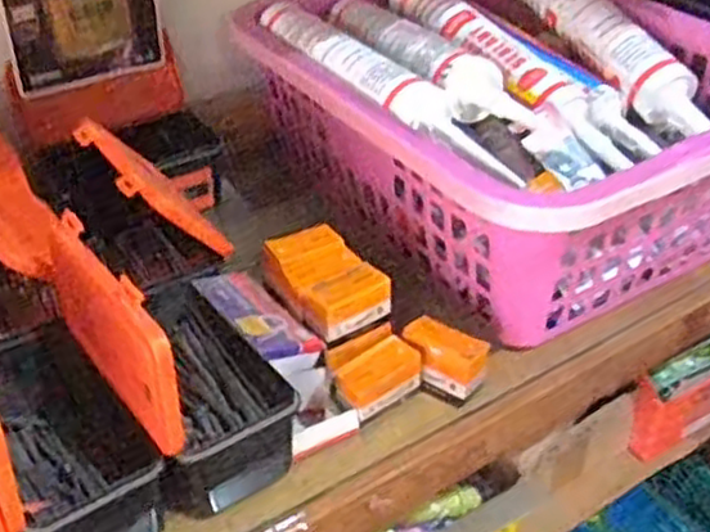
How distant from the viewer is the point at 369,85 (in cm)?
63.0

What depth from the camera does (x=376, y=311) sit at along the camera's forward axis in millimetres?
570

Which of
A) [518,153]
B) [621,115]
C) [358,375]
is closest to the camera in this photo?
[358,375]

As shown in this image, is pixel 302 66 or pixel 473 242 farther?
pixel 302 66

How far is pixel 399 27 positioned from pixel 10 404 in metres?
0.415

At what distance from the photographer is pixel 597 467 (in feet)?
2.819

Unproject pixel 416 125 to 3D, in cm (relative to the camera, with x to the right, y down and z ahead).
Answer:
(4.2, -9.7, 60.2)

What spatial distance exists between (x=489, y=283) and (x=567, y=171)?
0.111 meters

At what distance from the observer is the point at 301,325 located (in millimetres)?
573

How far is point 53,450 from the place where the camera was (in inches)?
20.26

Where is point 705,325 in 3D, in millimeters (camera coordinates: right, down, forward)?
(278, 47, 705)

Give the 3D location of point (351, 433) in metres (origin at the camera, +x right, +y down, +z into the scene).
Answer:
(-0.002, 0.104, 0.544)

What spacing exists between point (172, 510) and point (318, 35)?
0.398 metres

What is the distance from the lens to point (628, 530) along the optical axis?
102.6cm

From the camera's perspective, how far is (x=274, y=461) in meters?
0.512

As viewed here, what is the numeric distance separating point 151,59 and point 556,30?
35.1 cm

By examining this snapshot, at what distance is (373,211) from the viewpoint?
0.687 metres

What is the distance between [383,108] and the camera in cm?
61.3

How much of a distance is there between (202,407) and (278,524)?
8.1 cm

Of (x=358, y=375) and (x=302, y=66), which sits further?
(x=302, y=66)

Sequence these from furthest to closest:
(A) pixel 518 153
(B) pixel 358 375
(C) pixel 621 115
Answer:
(C) pixel 621 115 > (A) pixel 518 153 > (B) pixel 358 375

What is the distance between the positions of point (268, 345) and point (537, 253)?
0.582 feet

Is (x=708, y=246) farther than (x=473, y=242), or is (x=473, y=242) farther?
(x=708, y=246)
